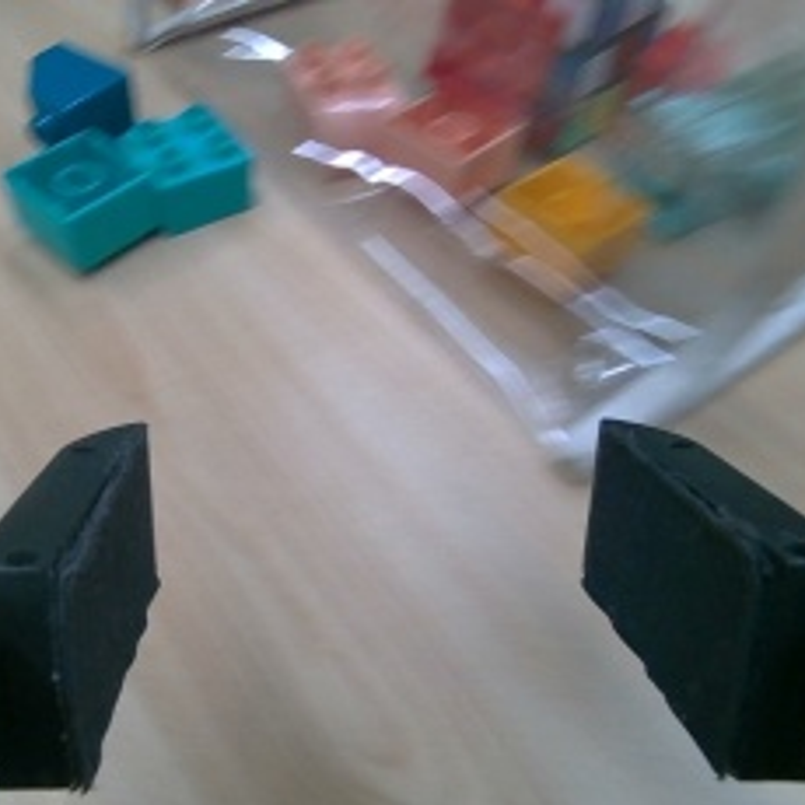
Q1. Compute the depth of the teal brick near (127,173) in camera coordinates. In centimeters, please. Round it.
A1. 23 centimeters

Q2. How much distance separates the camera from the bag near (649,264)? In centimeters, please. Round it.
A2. 23 centimeters

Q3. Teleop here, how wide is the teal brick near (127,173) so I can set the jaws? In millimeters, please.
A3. 37 millimeters

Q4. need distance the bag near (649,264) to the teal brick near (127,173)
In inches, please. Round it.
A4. 6 inches

